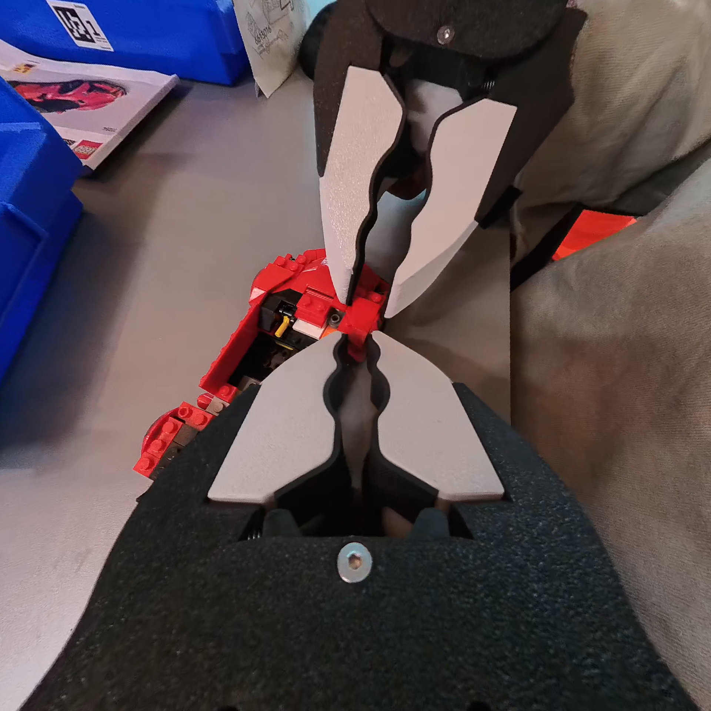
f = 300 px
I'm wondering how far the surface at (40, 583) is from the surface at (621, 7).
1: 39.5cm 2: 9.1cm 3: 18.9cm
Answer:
1: 39.5cm
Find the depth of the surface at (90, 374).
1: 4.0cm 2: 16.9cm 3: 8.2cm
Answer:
2: 16.9cm
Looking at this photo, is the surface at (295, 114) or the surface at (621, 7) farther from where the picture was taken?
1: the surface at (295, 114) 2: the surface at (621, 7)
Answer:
1: the surface at (295, 114)
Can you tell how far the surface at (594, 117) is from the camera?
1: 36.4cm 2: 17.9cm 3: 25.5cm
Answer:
2: 17.9cm
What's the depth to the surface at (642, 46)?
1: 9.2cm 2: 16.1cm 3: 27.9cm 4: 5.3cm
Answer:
2: 16.1cm
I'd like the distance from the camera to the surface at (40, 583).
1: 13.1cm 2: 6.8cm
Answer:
1: 13.1cm
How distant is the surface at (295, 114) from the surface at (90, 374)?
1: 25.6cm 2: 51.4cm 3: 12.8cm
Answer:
1: 25.6cm
